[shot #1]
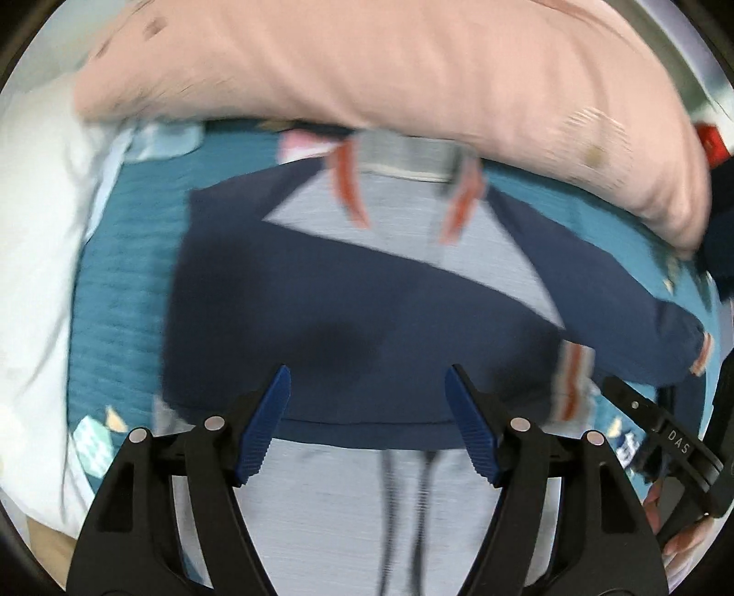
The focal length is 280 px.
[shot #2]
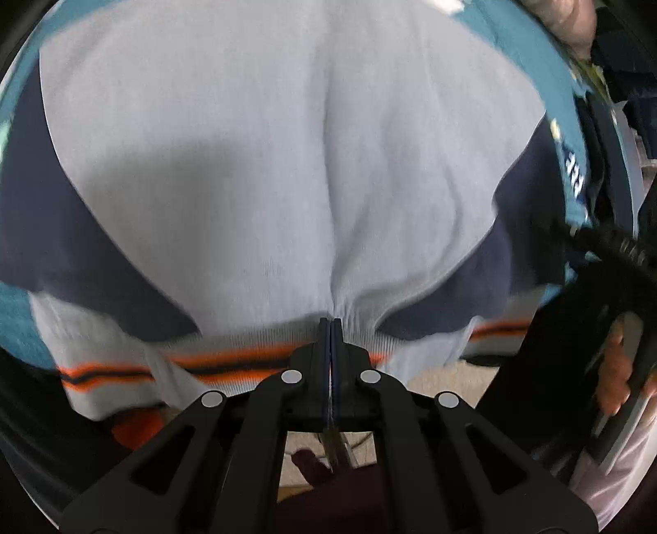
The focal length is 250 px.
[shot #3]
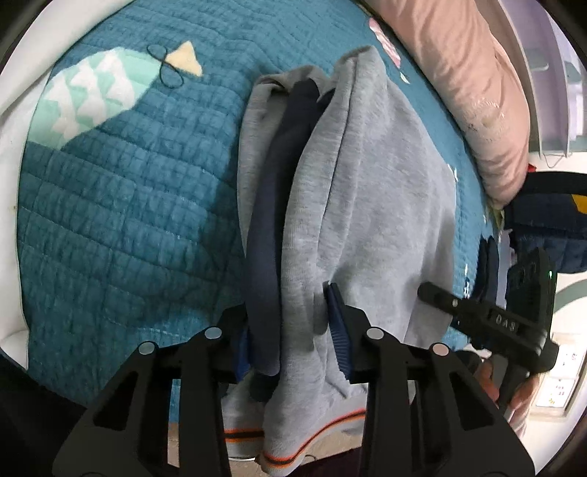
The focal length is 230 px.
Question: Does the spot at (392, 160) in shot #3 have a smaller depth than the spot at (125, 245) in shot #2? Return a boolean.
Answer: false

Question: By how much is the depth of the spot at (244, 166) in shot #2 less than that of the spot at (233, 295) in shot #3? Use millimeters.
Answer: 33 mm

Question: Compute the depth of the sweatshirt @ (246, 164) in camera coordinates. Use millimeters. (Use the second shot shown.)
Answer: ~94 mm

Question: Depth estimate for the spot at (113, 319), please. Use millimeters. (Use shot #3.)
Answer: ~87 mm

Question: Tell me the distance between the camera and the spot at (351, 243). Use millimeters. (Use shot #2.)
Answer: ~112 mm

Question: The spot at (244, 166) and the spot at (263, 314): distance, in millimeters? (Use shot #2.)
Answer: ~65 mm

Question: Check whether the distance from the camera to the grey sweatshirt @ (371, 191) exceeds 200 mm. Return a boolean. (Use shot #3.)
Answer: false

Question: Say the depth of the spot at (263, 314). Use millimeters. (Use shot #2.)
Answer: ~109 mm

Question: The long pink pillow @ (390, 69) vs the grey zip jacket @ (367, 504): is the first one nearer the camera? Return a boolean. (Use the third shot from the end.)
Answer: true

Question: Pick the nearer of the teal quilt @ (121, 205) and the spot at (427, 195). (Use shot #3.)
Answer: the teal quilt @ (121, 205)

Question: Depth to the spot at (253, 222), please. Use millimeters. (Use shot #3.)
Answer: ~103 mm

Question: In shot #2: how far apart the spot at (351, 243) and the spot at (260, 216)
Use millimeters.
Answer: ~41 mm

